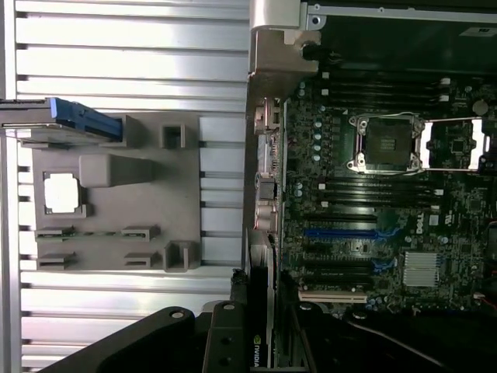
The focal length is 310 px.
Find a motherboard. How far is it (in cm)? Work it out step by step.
Pixel: (387, 163)
Edge pixels: (387, 73), (387, 310)
Apparent size = 310 − 73 = 237 px
Real size ≈ 30.6 cm
Distance from the camera = focal length × real size / apparent size = 310 × 30.6 / 237 = 40.0 cm
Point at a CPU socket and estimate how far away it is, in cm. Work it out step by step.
Pixel: (387, 147)
Edge pixels: (356, 142), (420, 144)
Apparent size = √((420 − 356)² + (144 − 142)²) = 64 px
Real size ≈ 8.1 cm
Distance from the camera = focal length × real size / apparent size = 310 × 8.1 / 64 = 39.2 cm
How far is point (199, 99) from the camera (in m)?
0.401
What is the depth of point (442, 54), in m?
0.322
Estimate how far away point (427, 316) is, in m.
0.395
